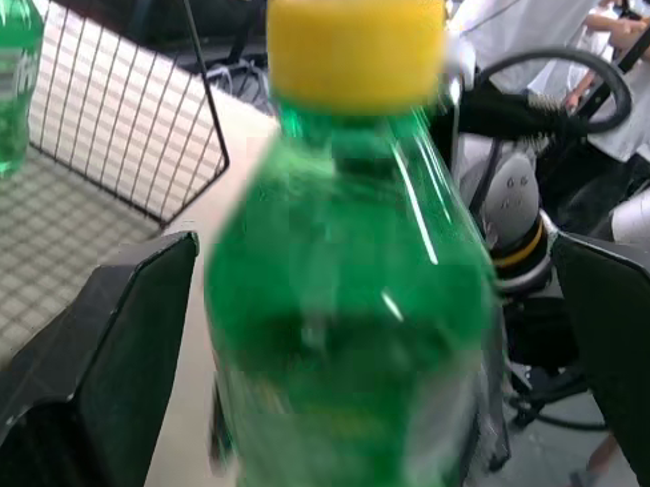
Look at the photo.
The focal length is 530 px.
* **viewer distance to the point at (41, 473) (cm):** 6.1
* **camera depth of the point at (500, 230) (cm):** 31.2
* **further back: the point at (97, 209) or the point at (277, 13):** point at (97, 209)
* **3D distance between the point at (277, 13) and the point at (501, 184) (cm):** 22.4
